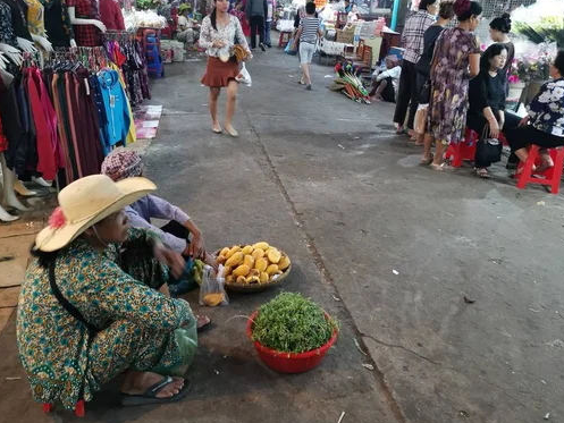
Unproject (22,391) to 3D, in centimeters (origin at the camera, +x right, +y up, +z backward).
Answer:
(-136, -94, -240)

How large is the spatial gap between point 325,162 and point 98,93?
2.88 metres

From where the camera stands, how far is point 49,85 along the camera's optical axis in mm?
3840

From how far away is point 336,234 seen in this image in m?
4.19

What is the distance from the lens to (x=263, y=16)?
14.4 m

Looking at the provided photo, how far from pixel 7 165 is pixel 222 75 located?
3145 mm

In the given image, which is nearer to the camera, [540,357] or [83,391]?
[83,391]

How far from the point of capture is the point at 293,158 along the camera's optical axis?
6008 millimetres

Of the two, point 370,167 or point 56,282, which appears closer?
point 56,282

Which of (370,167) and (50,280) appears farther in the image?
(370,167)

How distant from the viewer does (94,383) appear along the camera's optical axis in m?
2.19

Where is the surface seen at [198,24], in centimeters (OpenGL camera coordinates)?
(-284, 634, -1563)

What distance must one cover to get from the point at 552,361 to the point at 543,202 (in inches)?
113

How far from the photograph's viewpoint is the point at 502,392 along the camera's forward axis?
8.47ft

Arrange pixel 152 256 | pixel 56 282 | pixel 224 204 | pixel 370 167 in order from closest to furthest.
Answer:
1. pixel 56 282
2. pixel 152 256
3. pixel 224 204
4. pixel 370 167

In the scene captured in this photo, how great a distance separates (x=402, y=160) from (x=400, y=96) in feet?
4.92

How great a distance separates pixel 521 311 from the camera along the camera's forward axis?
331 centimetres

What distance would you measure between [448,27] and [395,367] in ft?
14.3

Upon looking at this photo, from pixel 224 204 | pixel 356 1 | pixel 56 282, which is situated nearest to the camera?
pixel 56 282

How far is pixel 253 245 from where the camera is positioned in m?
3.62

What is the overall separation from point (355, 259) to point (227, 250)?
108 cm

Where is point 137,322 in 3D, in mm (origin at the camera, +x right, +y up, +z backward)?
(-635, -489, -2029)

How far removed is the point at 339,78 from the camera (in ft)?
33.2
